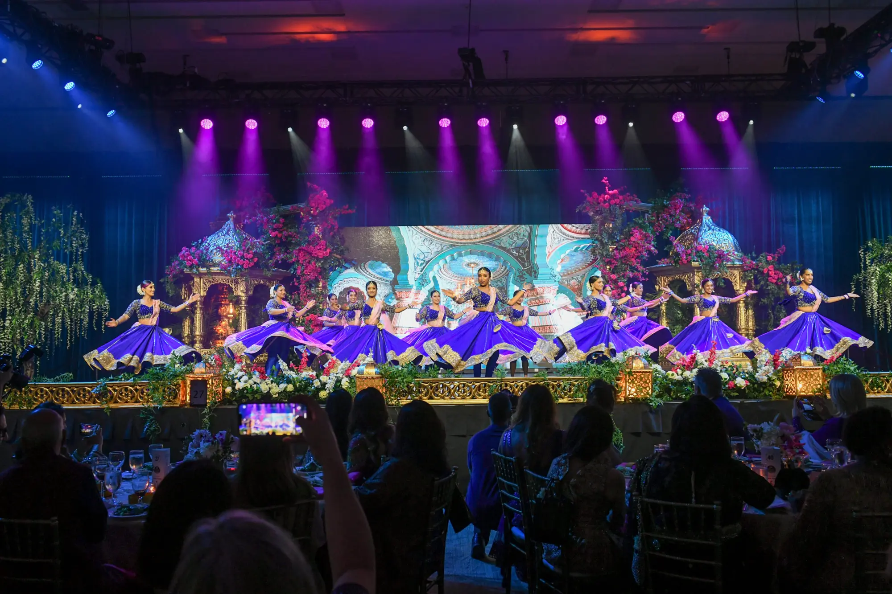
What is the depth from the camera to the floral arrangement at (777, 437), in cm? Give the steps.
Opposite edges: (747, 429), (803, 445)
Actual size across the line of sight ≈ 30.9 cm
Size in the image = √((803 - 747)² + (445 - 429)²) = 58 px
Focal length ≈ 730 px
Distance from the camera = focal length · actual size / size in the image = 730 · 30.9 / 58 = 388.9 cm
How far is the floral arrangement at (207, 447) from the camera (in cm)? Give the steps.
Opposite edges: (187, 437), (235, 441)
Actual size across the line of sight ≈ 26.2 cm
Size in the image = √((235 - 187)² + (441 - 437)²) = 48 px
Distance from the camera = focal length · actual size / size in the image = 730 · 26.2 / 48 = 398.5 cm
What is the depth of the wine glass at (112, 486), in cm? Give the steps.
Opposite edges: (114, 468), (112, 505)
Actual size across the line of sight ≈ 18.7 cm
Size in the image = √((114 - 112)² + (505 - 468)²) = 37 px
Distance from the camera = focal length · actual size / size in the image = 730 · 18.7 / 37 = 368.9 cm
